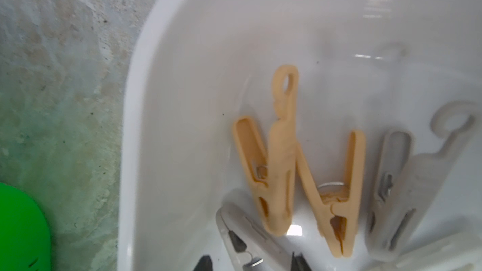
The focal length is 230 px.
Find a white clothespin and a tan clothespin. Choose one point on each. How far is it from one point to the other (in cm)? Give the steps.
White clothespin: at (443, 265), depth ~ 11.0 cm
Tan clothespin: at (335, 206), depth ~ 10.9 cm
Offset across the image ~ 5.9 cm
Depth offset = 11.0 - 10.9 = 0.1 cm
Straight-line distance = sqrt(offset across the image**2 + depth offset**2) = sqrt(5.9**2 + 0.1**2) = 5.9 cm
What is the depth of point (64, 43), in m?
0.137
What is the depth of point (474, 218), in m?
0.107
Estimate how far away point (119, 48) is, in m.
0.132
